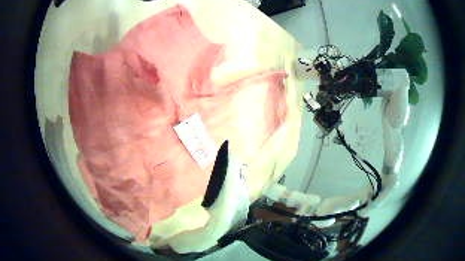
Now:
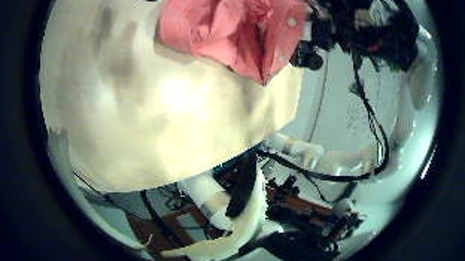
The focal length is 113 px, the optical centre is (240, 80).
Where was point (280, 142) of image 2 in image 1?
[279, 192]
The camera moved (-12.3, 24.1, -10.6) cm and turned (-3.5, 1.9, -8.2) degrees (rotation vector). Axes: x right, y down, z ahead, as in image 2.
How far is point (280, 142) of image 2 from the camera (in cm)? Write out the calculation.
Same point in image 1: (279, 192)
Lens distortion: too large to triangulate
Estimated depth ≈ 52.2 cm
